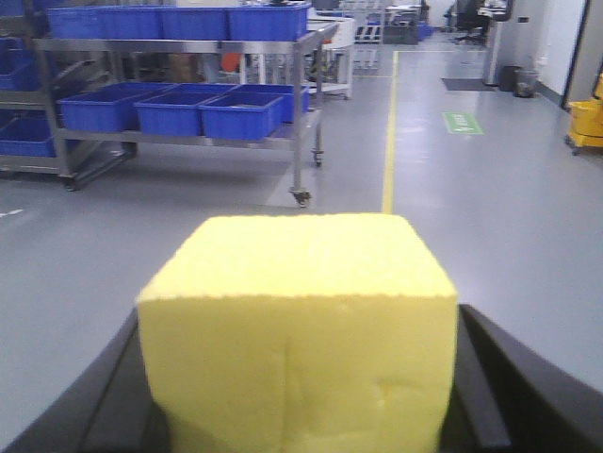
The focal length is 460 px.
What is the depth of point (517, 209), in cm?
248.9
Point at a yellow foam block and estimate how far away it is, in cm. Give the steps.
Position in the image: (301, 311)
Edge pixels: (139, 332), (456, 332)
Size in pixels = 456 - 139 = 317 px
Physical size ≈ 5.4 cm
Distance = focal length × physical size / size in pixels = 460 × 5.4 / 317 = 7.8 cm
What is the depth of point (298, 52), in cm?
218.8
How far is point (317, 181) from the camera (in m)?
2.88
